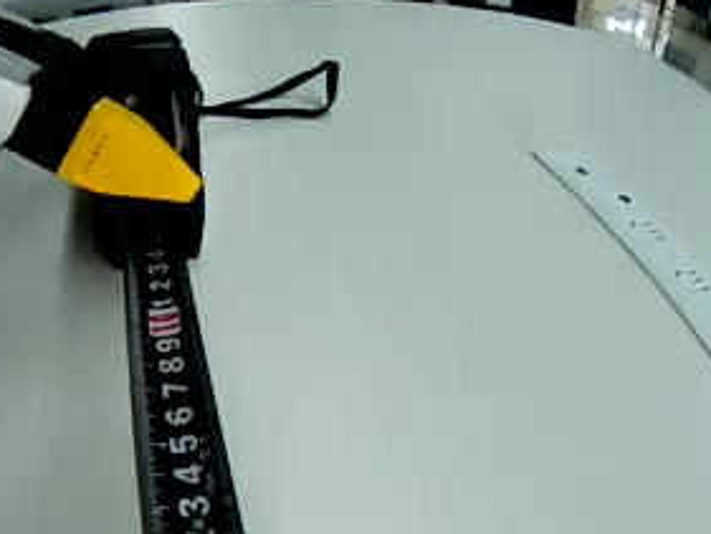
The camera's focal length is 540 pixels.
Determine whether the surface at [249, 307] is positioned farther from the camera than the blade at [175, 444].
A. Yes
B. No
A. Yes
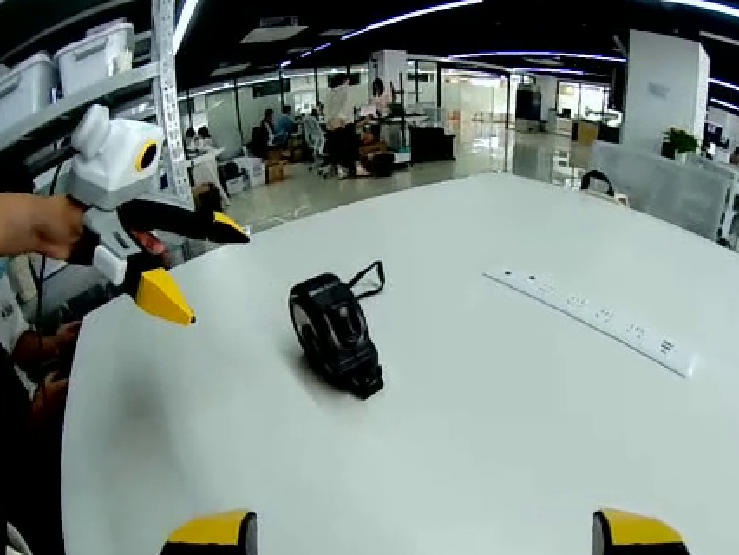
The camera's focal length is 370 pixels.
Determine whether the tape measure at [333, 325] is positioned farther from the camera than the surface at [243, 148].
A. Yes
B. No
B. No
